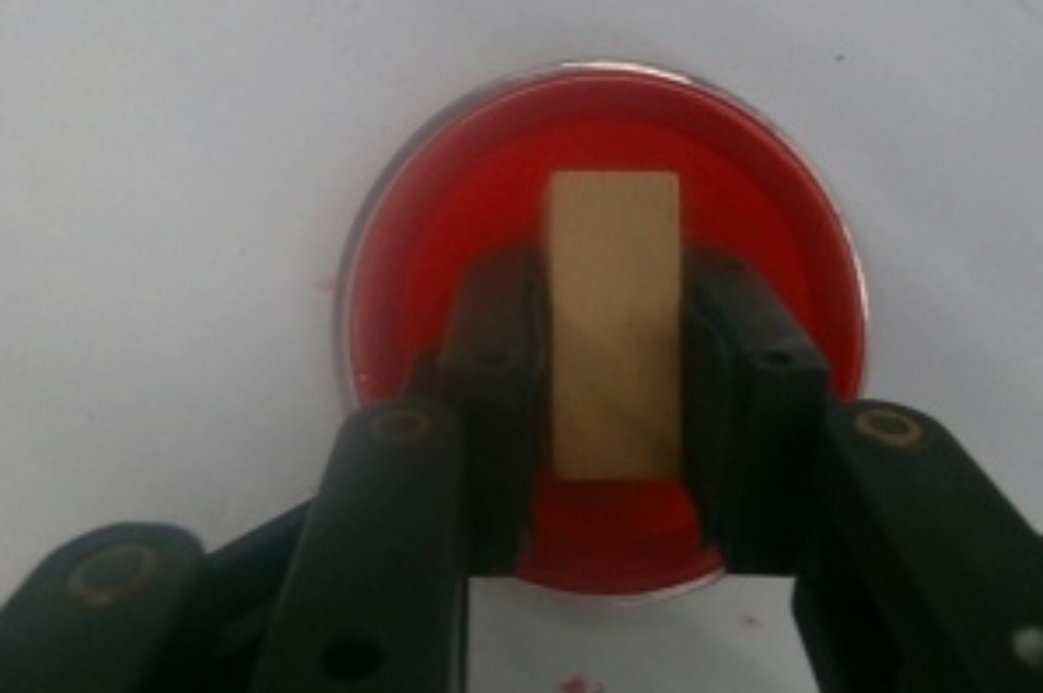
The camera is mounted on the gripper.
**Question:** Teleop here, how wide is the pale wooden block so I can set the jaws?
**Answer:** 0.5 inches

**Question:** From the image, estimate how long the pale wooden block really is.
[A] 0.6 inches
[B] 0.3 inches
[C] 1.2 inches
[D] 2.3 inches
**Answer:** C

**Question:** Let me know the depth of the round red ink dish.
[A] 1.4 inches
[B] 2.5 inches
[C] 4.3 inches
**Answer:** C

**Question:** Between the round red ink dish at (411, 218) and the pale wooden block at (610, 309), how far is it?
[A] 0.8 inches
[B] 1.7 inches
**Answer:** B

